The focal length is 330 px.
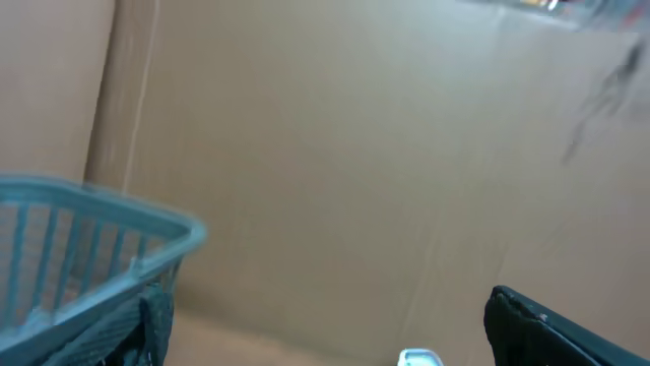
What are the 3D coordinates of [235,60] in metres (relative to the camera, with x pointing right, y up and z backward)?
(-0.176, 0.238, -0.636)

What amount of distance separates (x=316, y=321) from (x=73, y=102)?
63.0 cm

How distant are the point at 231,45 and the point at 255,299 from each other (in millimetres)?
515

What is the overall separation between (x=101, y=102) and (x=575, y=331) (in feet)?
2.686

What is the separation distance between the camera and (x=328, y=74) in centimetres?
62.1

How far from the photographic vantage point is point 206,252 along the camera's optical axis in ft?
2.276

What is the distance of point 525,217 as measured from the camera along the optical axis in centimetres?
61.8

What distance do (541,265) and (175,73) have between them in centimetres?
80.6

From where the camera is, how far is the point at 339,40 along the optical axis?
61.2 cm

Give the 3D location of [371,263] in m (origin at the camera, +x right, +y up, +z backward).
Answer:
(0.091, -0.160, -0.660)

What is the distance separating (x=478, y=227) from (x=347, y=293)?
0.945ft

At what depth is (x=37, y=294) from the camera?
48.5cm

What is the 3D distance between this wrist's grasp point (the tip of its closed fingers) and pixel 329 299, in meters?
0.617

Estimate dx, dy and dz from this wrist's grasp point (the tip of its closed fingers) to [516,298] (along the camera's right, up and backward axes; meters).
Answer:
(0.049, 0.005, 0.013)

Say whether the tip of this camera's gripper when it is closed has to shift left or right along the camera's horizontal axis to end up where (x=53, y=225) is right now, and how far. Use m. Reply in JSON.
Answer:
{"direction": "left", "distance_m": 0.396}

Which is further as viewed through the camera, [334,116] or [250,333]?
[250,333]

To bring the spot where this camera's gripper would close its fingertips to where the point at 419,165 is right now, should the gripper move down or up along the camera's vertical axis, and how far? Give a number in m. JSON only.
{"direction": "up", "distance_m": 0.069}

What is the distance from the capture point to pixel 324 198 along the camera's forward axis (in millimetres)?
653

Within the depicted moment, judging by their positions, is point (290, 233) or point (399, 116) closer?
point (399, 116)

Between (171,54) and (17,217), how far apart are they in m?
0.378

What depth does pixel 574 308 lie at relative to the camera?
0.631 m

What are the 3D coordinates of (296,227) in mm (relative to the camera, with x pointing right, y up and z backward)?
(-60, -88, -666)

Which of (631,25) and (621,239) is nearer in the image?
(631,25)

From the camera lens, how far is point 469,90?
0.600 meters

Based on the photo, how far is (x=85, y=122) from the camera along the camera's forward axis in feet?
2.116
